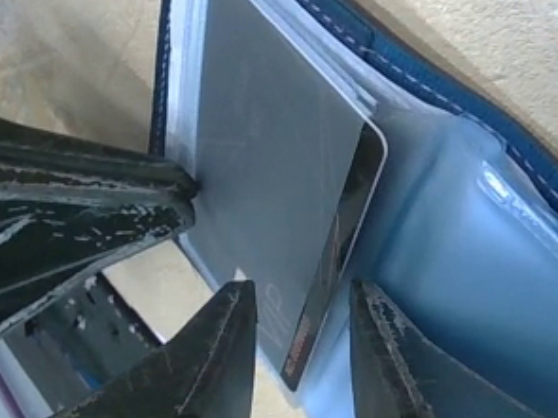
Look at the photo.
The camera depth at the point at (252,87) is 15.2 cm.
The point at (339,271) is at a depth of 15.2 cm.
The point at (534,354) sits 12.2 cm from the camera.
Out of the point at (358,121) and the point at (59,288), closest to the camera is the point at (358,121).
From where the picture was taken, the point at (8,156) is about 16.8 cm away.
The estimated distance from the point at (59,288) to the point at (8,156) is 3.8 cm.
